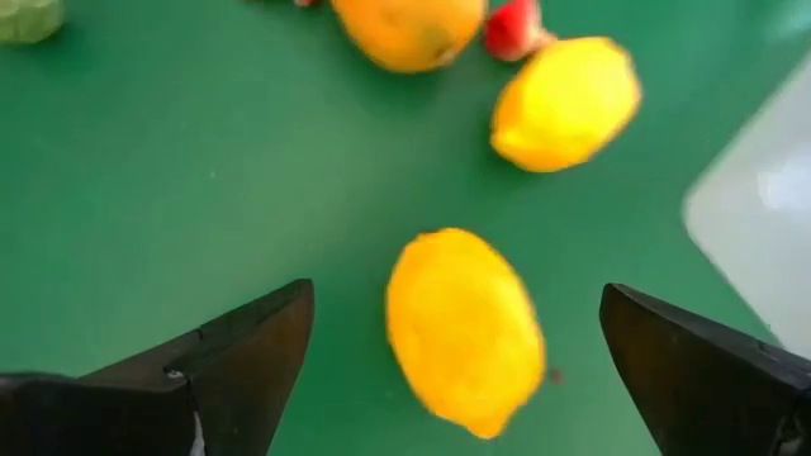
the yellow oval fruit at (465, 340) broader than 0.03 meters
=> yes
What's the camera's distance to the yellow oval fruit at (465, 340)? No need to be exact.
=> 0.13 meters
